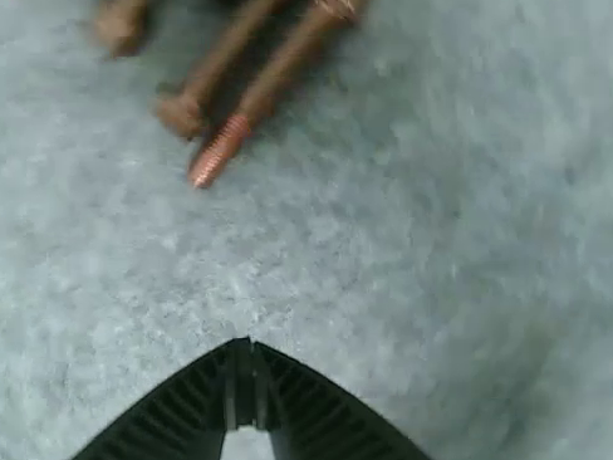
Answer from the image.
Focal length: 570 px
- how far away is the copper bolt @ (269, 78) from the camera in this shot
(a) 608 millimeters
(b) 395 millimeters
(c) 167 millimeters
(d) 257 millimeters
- (c)
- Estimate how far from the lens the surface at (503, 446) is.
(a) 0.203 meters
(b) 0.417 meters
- (a)
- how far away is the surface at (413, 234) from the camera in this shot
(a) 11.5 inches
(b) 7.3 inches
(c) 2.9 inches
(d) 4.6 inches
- (b)
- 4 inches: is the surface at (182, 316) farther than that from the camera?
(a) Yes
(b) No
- (a)
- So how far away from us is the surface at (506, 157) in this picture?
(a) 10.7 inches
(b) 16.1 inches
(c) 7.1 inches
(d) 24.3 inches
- (c)
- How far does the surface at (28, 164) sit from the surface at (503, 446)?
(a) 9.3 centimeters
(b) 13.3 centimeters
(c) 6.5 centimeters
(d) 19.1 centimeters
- (d)
